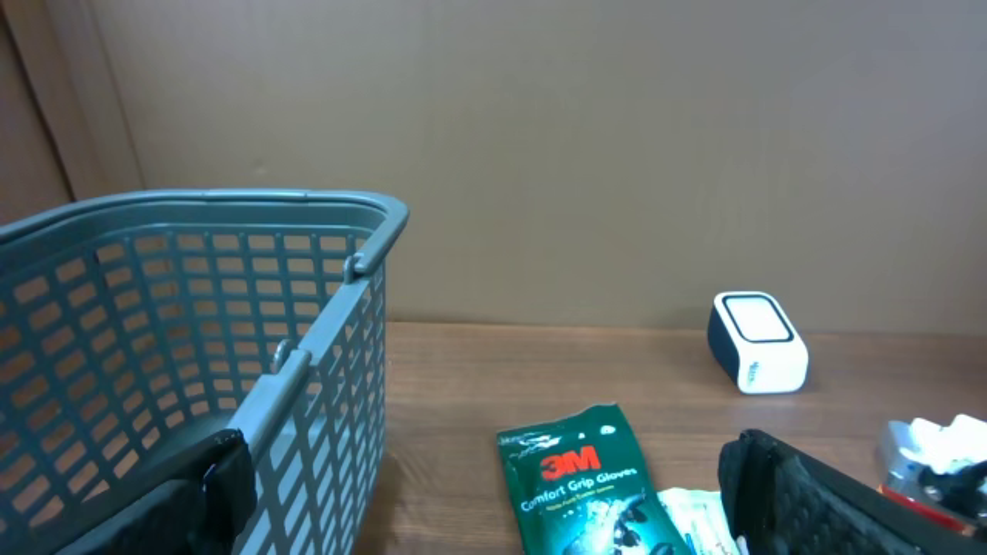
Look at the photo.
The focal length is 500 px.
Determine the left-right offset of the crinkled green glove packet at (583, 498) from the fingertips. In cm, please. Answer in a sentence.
The lateral shift required before the jaws line up with the crinkled green glove packet at (583, 498) is 8.0 cm to the right.

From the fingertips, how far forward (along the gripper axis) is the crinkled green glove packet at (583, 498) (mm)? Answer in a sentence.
Depth-wise, along the approach, the crinkled green glove packet at (583, 498) lies in front of the fingers by 244 mm.

